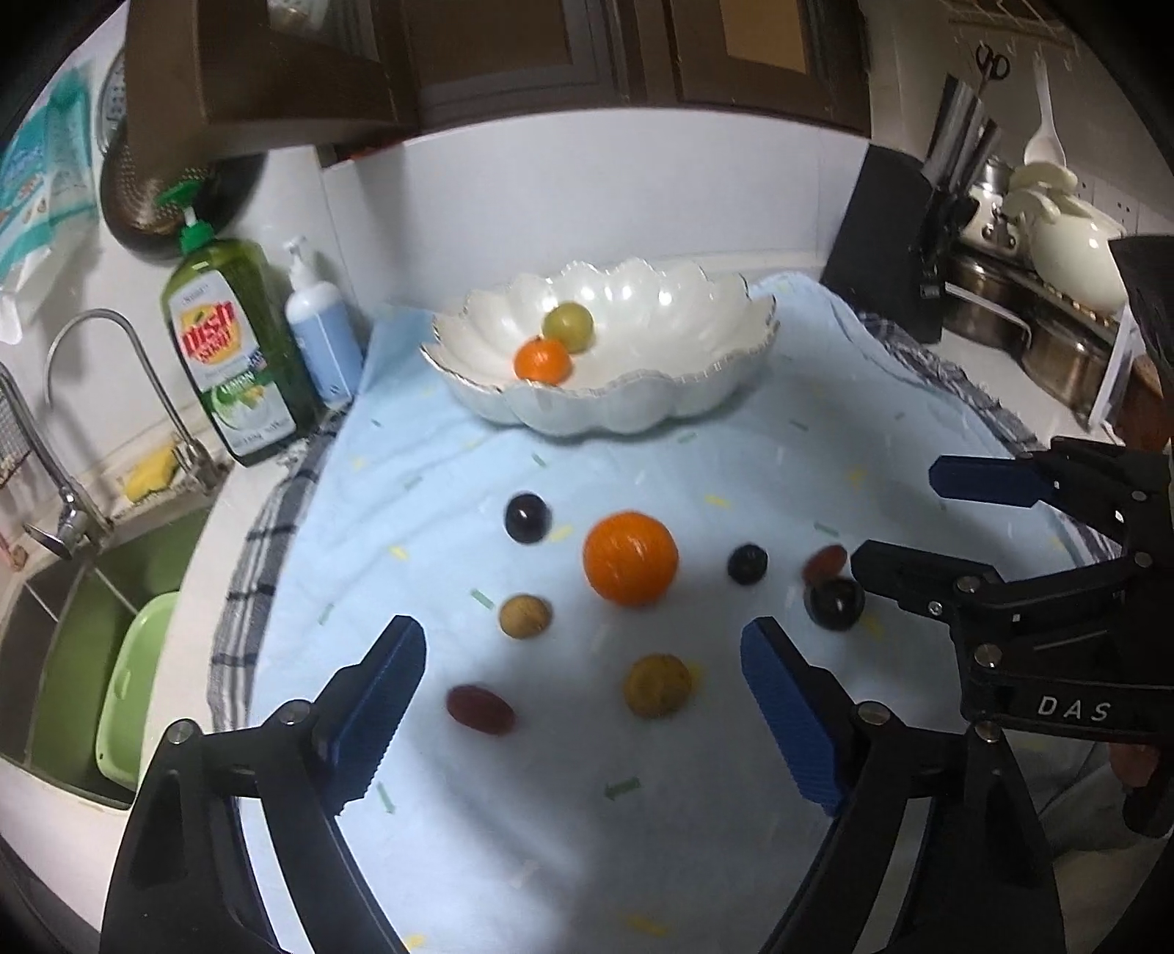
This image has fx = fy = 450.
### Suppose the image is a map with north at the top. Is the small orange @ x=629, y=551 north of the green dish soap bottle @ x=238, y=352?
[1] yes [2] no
2

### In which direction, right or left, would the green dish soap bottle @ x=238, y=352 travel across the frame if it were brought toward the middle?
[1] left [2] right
2

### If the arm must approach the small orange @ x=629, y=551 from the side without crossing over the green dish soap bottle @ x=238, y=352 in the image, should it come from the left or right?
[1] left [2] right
2

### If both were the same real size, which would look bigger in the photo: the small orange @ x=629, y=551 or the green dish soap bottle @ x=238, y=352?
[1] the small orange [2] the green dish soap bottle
1

